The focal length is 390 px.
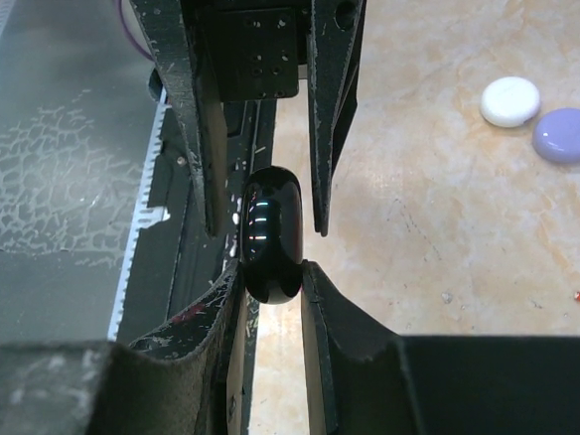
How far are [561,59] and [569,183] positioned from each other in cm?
13.0

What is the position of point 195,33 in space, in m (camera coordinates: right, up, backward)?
(-0.035, 0.068, -0.141)

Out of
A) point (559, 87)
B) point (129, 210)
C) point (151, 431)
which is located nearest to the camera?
point (151, 431)

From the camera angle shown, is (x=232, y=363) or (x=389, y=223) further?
(x=389, y=223)

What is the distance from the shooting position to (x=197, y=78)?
0.142 metres

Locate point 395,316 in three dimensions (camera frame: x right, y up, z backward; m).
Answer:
(0.089, -0.083, -0.327)

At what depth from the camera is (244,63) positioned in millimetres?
177

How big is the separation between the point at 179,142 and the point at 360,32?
13.42 inches

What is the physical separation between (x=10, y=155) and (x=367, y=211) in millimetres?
487

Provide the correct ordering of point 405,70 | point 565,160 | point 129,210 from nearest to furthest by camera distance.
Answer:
point 565,160
point 405,70
point 129,210

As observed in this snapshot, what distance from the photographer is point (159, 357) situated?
0.214 feet

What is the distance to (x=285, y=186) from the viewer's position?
0.131 metres

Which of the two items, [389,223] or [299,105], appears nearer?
[389,223]

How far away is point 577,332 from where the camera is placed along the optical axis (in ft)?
0.946

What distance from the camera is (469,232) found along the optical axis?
33.5 cm

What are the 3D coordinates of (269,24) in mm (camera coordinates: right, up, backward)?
(-9, 81, -161)

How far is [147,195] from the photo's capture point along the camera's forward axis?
1.438 ft

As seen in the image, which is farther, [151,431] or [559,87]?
[559,87]

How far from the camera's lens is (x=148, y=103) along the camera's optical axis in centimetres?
48.9

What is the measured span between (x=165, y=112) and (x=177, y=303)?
9.30 inches

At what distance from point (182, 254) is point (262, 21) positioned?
286 mm

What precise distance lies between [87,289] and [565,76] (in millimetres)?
521

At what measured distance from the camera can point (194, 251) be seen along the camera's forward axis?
15.69 inches
